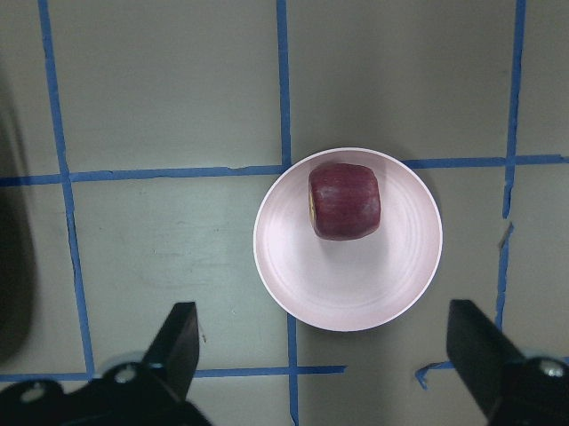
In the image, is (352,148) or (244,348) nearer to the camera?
(352,148)

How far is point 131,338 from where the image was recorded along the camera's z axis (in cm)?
48.1

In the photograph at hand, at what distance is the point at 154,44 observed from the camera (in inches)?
16.57

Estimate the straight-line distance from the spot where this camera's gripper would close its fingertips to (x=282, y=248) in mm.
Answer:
298

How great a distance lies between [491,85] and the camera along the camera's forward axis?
1.404 ft

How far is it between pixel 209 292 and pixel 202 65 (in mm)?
246

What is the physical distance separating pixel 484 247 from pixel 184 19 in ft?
1.31

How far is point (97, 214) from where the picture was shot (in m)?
0.45

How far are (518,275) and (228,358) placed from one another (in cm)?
34.5

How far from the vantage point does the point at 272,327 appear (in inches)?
18.85

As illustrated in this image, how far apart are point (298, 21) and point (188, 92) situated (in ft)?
0.44

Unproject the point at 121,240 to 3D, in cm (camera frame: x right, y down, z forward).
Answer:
(-18.8, 3.2, 45.9)

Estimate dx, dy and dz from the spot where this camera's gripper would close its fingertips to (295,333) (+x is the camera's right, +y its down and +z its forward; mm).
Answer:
(-7, 102, 321)

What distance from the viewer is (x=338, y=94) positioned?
1.412ft

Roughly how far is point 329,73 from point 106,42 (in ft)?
0.75

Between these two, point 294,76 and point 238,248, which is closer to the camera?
point 294,76

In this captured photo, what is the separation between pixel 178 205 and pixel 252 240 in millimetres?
88

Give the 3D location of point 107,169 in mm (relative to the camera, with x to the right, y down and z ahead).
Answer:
(-197, -45, 445)

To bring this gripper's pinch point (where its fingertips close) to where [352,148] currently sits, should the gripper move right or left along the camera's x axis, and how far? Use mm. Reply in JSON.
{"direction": "right", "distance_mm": 49}

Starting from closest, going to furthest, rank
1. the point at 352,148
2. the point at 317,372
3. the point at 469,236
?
the point at 352,148
the point at 469,236
the point at 317,372

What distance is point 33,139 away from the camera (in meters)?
0.44

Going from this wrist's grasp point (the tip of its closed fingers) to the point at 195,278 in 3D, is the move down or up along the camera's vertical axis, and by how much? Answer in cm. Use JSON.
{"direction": "down", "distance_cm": 3.7}

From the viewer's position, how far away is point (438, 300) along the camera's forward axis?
0.47 meters

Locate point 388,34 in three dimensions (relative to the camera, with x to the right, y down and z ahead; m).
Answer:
(0.098, -0.179, 0.419)

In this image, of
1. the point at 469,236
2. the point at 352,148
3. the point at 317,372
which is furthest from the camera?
the point at 317,372

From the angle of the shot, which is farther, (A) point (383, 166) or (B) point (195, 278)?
(B) point (195, 278)

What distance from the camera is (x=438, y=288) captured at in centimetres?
46.9
